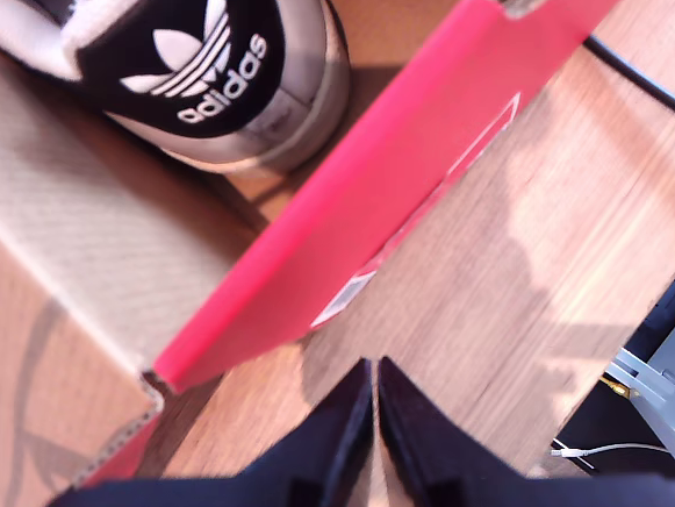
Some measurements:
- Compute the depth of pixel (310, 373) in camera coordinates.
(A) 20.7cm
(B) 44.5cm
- A
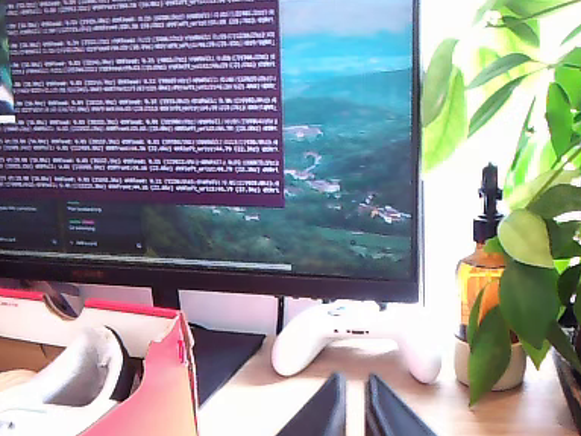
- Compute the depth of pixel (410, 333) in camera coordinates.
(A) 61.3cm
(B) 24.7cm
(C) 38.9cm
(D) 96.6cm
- A
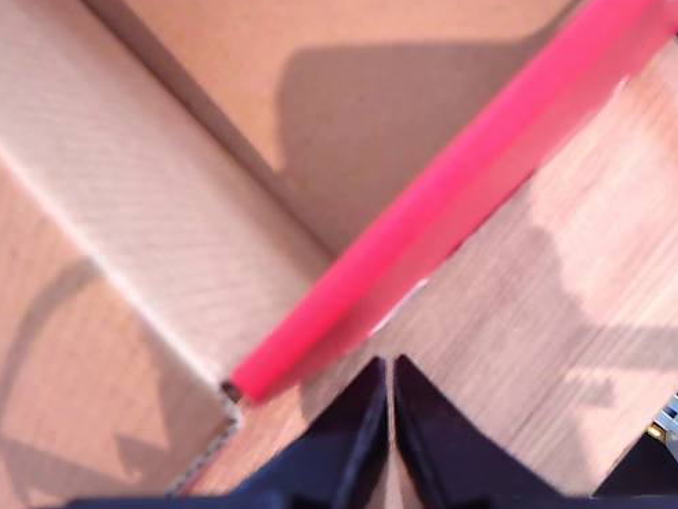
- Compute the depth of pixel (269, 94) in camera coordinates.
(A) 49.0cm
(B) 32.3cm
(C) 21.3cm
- C
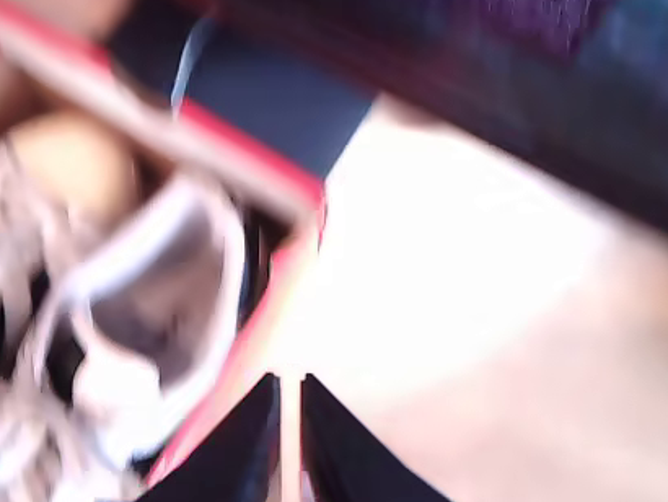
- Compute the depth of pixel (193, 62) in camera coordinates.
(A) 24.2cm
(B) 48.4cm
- B
